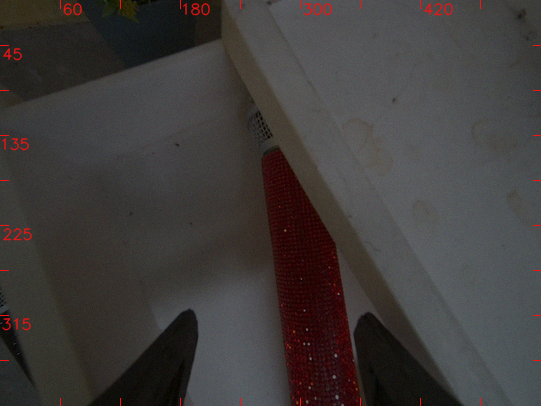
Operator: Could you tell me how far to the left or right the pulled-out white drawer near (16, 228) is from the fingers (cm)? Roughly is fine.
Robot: left 10
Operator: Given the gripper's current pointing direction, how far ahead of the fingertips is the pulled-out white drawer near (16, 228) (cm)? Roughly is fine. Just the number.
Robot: 1
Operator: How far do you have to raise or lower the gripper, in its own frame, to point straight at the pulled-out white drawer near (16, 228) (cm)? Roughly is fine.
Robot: up 4
